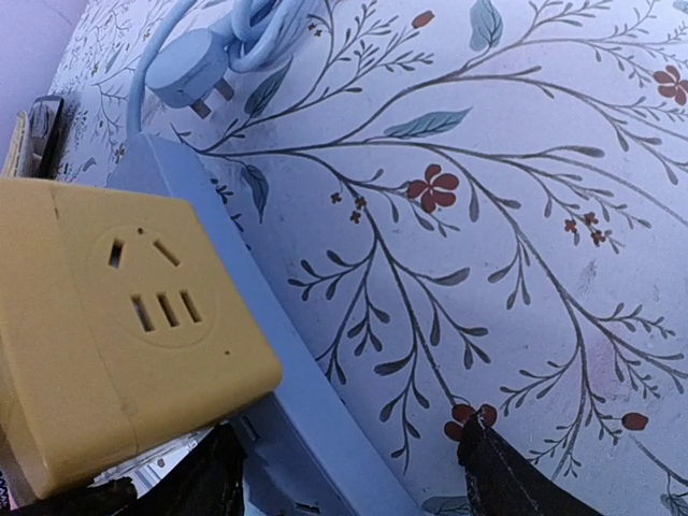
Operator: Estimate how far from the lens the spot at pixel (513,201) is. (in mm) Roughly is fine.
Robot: I'd estimate 96 mm.
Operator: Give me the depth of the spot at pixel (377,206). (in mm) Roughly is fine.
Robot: Roughly 117 mm.
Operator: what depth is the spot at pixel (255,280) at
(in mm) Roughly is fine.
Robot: Roughly 111 mm.
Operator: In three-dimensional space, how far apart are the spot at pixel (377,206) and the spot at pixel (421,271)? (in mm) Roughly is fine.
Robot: About 25 mm apart.
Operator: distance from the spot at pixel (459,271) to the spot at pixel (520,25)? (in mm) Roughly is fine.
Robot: ~86 mm
